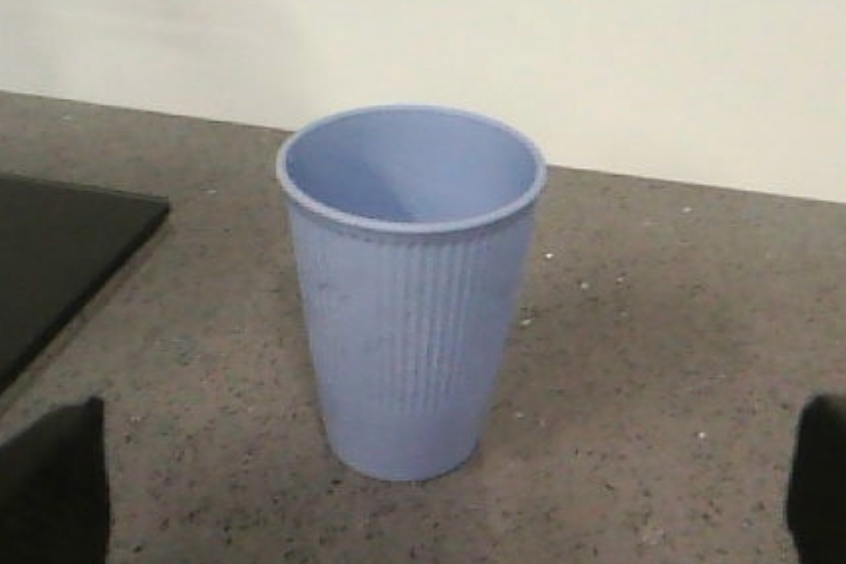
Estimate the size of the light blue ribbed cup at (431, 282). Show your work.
True size ≈ 12.3 cm
Edges: (399, 106), (465, 459)
Size in the image = √((465 − 399)² + (459 − 106)²) = 359 px
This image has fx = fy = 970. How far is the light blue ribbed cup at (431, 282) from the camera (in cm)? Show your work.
Distance from the camera = focal length × true size / size in the image = 970 × 12.3 / 359 = 33.2 cm
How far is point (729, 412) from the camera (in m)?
0.37
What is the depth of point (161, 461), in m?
0.33
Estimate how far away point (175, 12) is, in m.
0.54
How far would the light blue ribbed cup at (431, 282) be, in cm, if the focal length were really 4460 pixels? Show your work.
Distance from the camera = focal length × true size / size in the image = 4460 × 12.3 / 359 = 152.8 cm
